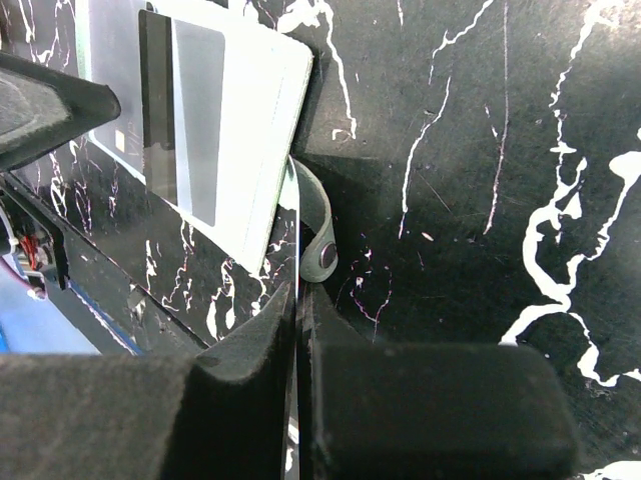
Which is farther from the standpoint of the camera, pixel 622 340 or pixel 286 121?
pixel 286 121

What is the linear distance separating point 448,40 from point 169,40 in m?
0.124

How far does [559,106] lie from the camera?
100 mm

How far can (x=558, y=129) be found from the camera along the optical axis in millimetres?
102

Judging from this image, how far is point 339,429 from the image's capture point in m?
0.031

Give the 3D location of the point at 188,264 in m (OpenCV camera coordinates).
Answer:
(-0.078, 0.012, 0.231)

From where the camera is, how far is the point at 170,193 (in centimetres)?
20.9

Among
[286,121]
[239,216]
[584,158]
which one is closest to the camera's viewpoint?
[584,158]

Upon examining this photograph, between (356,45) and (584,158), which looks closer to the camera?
(584,158)

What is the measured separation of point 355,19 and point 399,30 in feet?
0.054

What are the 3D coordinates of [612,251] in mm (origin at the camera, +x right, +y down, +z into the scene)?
(77, 2, 103)

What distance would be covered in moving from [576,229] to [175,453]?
0.113 metres

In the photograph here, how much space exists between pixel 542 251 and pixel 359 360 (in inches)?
3.94

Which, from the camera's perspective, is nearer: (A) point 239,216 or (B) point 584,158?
(B) point 584,158

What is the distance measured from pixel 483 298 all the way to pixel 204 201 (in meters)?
0.134

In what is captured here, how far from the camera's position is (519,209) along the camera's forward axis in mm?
114

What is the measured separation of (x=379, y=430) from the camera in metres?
0.030

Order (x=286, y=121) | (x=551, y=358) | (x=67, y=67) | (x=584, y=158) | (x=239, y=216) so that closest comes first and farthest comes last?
(x=584, y=158) → (x=551, y=358) → (x=286, y=121) → (x=239, y=216) → (x=67, y=67)

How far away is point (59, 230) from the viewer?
0.356m

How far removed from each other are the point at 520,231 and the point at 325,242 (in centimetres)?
6.5

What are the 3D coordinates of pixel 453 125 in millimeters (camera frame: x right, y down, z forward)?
(40, -35, 118)

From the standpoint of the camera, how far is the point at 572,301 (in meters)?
0.113

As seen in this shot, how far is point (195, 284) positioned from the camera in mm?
234
